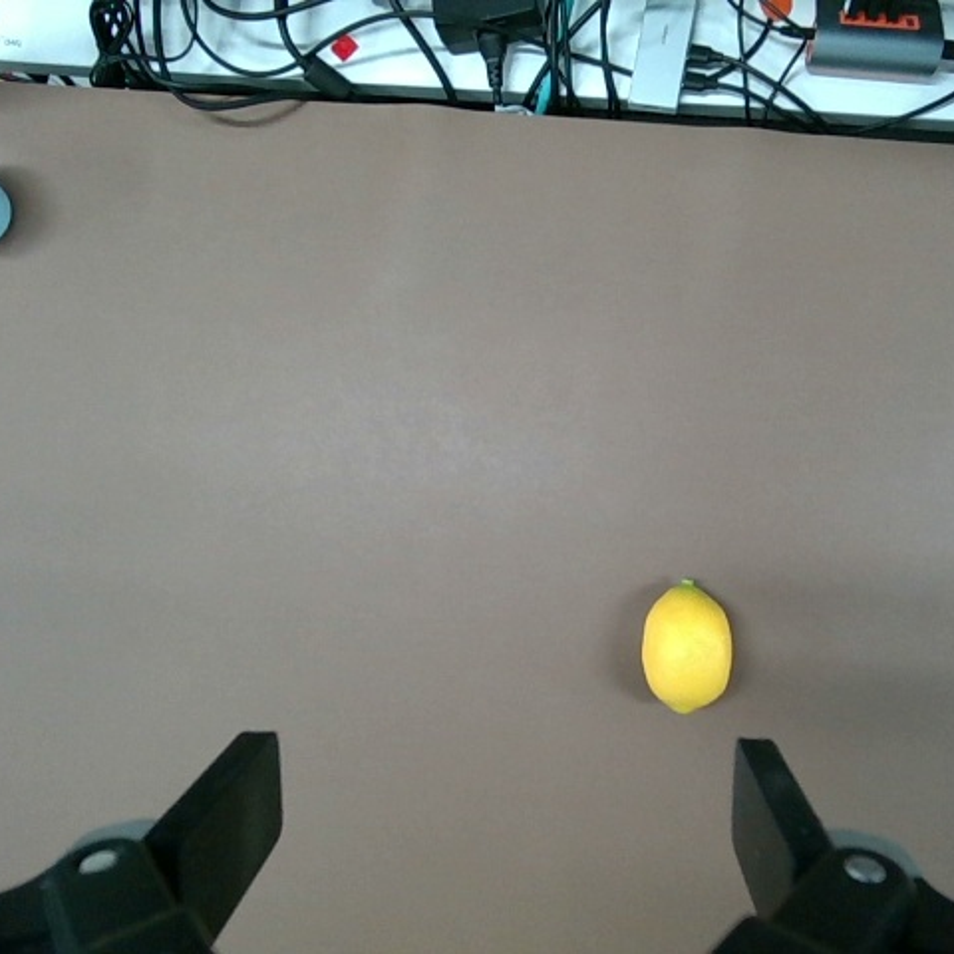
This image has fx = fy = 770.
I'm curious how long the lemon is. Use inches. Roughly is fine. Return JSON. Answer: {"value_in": 4}
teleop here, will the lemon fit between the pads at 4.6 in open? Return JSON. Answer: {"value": true}
